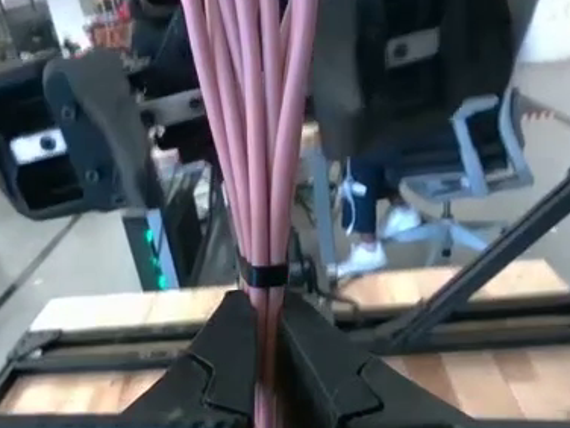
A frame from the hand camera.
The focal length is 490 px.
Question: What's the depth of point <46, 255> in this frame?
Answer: Roughly 3.09 m

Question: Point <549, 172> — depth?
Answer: Roughly 3.31 m

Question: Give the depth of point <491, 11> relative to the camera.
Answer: Roughly 0.20 m

